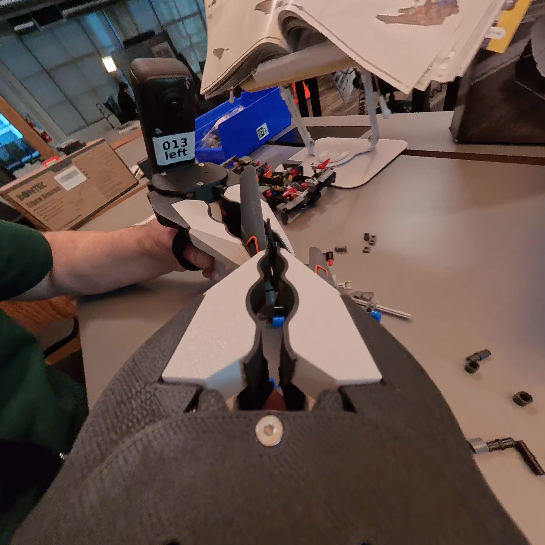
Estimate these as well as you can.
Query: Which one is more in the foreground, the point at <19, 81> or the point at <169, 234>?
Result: point at <169, 234>
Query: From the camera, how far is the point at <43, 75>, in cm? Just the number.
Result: 478.4
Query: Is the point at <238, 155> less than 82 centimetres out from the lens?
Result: Yes
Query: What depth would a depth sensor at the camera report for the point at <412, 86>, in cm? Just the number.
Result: 24.8
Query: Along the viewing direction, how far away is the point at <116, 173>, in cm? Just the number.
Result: 70.9
